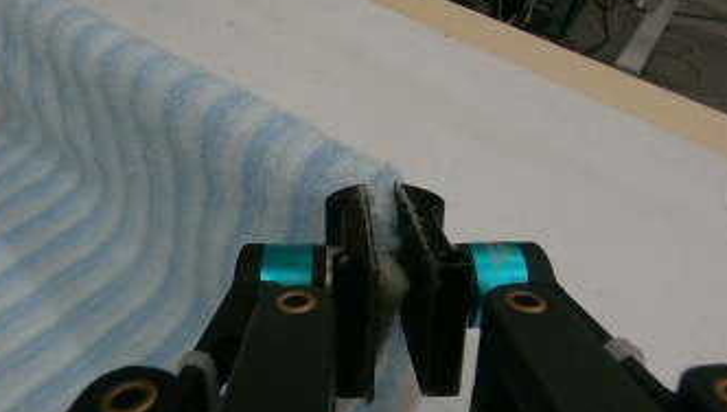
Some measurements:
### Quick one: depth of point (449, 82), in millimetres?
Estimated at 290 mm.

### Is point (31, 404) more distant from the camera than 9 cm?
Yes

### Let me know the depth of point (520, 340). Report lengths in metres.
It's about 0.063 m away.

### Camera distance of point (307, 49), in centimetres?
Around 30.6 cm.

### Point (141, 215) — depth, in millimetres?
That's 188 mm.

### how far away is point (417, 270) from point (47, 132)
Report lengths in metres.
Looks like 0.205 m.

